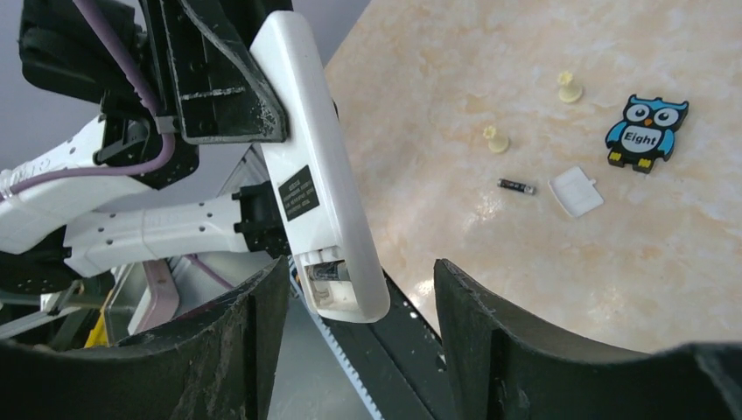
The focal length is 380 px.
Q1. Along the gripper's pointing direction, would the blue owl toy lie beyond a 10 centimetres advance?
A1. Yes.

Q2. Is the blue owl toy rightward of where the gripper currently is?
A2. Yes.

